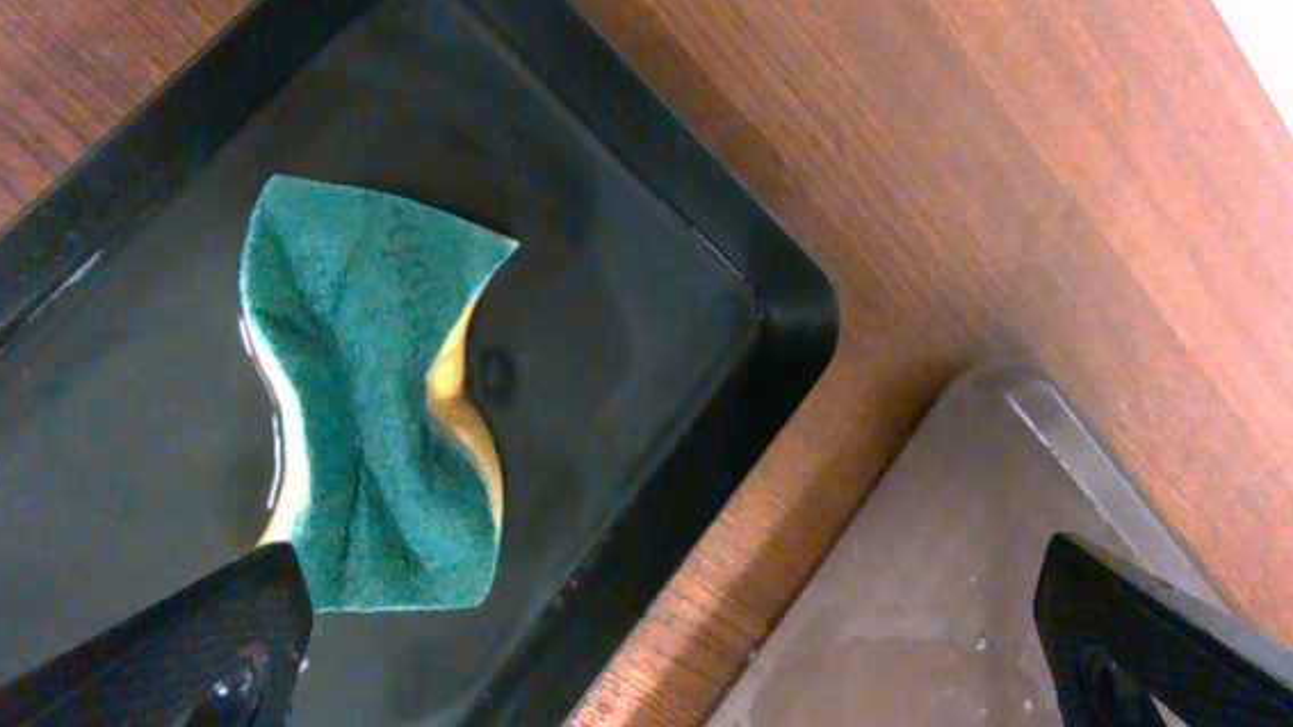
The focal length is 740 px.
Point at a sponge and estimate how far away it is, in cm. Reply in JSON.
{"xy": [368, 270], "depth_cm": 19.8}
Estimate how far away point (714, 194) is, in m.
0.247
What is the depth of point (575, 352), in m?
0.256
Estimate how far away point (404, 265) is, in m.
0.202
